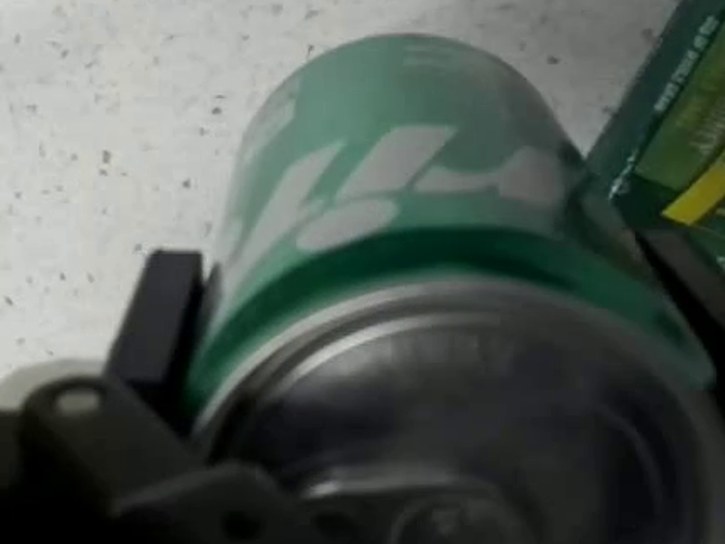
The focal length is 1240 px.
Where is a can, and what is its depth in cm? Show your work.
Position in the image: (449, 366)
Endpoints: (208, 315), (670, 301)
Size in pixels = sqrt((670 - 208)**2 + (315 - 301)**2) = 462 px
Physical size ~ 4.9 cm
Distance from the camera = focal length * physical size / size in pixels = 1240 * 4.9 / 462 = 13.2 cm
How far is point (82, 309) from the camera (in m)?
0.334
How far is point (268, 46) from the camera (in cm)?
30.0
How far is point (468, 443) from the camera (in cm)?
13.1
